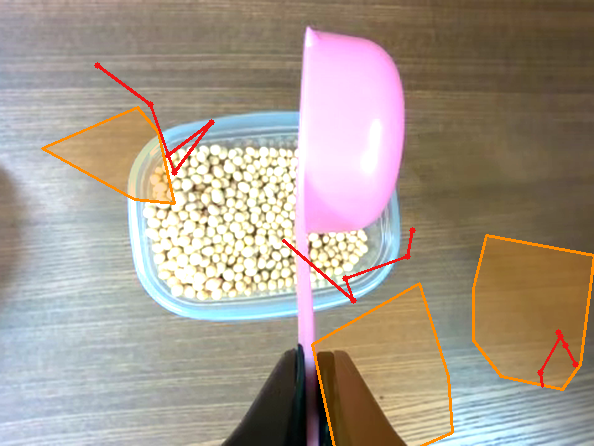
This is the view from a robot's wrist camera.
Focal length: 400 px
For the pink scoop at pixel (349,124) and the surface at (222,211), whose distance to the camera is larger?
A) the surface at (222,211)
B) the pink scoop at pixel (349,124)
A

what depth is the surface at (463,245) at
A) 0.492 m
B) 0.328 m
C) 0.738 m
B

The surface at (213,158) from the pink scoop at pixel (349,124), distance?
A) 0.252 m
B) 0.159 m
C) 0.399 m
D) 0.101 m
B

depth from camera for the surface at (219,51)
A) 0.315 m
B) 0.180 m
A

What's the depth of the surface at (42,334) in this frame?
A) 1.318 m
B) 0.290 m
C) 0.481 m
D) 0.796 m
B

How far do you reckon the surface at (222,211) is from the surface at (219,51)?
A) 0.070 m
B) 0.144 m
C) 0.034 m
B

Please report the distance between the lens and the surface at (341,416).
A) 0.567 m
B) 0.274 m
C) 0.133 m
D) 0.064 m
D

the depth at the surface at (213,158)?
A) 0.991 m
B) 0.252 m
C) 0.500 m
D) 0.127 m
B

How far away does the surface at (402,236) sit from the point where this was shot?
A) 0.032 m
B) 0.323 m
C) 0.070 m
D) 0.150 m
B

